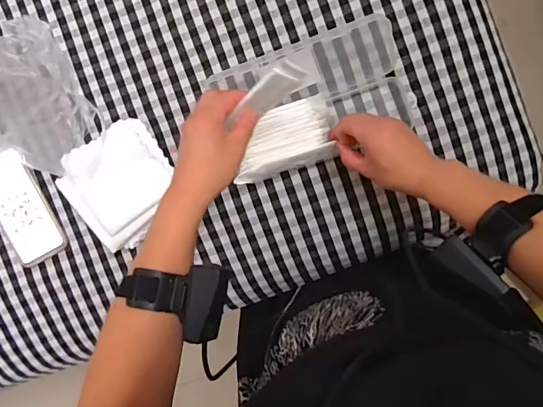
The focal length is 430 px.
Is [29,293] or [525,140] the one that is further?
[29,293]

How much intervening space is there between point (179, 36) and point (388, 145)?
1.055ft

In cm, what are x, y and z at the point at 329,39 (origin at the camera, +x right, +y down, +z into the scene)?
(7.5, -21.0, 54.7)

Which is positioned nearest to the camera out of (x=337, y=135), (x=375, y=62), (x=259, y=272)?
(x=337, y=135)

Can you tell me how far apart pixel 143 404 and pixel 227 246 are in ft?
0.860

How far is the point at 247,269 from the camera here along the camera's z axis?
2.026 feet

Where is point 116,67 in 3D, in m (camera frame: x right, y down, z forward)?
(-0.216, -0.190, 0.592)

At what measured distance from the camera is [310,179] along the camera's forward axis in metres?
0.574

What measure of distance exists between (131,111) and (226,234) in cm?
21.7

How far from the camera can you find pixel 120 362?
0.381m

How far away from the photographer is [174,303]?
15.75 inches

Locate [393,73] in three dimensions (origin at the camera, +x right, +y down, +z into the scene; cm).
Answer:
(15.5, -16.6, 54.6)

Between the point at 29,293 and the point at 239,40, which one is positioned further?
the point at 29,293

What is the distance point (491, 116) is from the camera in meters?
0.559

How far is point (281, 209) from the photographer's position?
23.07 inches

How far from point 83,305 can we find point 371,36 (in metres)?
0.558

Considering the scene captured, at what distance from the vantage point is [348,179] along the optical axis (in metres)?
0.567

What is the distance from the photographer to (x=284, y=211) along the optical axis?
586mm

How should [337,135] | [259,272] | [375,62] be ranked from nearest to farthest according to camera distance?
[337,135], [375,62], [259,272]

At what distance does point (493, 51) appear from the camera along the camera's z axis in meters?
0.558

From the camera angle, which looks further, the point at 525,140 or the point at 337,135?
the point at 525,140

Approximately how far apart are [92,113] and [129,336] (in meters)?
0.329

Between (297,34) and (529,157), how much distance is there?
0.349 meters
